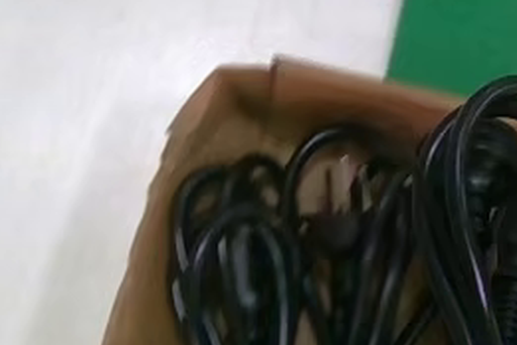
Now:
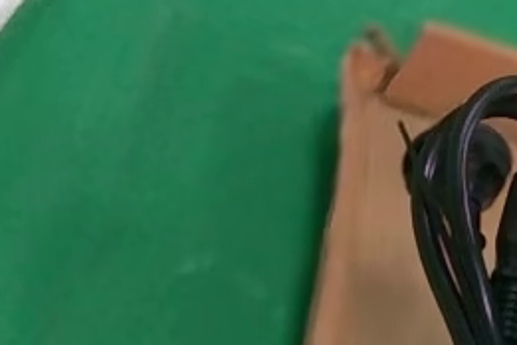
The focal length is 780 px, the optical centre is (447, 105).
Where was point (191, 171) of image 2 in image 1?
out of view
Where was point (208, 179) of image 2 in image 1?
out of view
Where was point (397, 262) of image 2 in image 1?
out of view
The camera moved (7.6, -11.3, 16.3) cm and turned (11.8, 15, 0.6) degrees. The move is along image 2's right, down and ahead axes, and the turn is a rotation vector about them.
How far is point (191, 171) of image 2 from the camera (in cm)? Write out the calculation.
Match in image 1: out of view, so can't triangulate
Estimated depth ~ 31.6 cm
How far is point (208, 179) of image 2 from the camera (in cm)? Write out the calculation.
Match in image 1: out of view, so can't triangulate
Estimated depth ~ 31.8 cm
